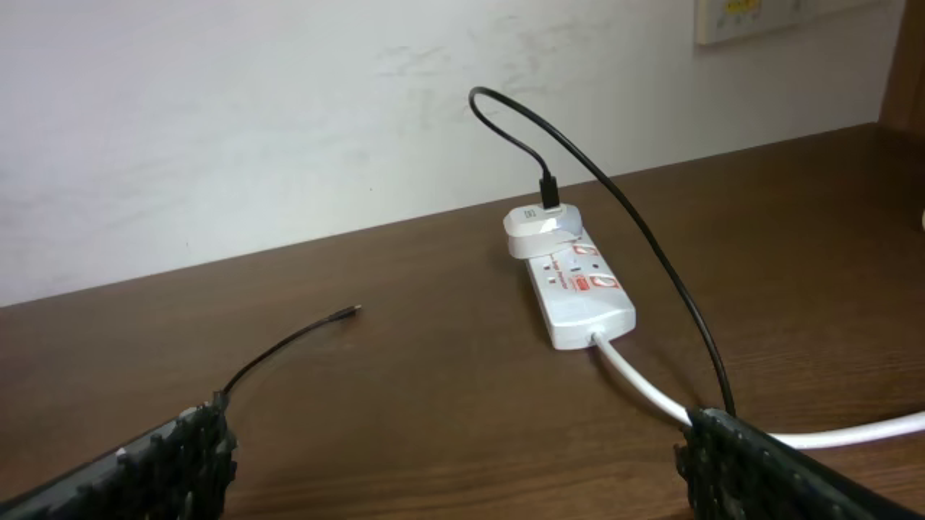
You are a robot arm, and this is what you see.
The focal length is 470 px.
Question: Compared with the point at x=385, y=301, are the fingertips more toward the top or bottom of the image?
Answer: bottom

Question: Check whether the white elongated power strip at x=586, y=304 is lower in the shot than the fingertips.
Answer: no

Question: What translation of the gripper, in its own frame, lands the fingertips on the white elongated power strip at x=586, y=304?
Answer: right 9.5 cm, down 10.7 cm and forward 23.7 cm

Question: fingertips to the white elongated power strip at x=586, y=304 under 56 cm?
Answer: yes

